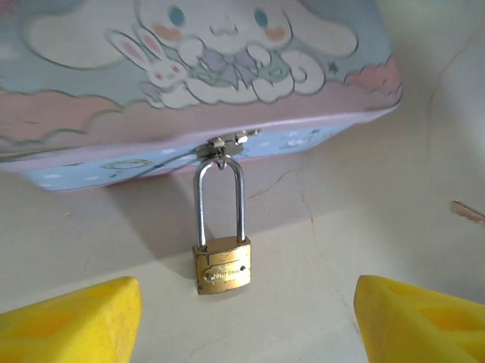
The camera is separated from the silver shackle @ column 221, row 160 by 0.137 m.
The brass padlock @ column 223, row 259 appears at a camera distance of 0.150 m.
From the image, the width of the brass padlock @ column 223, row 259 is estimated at 0.024 m.
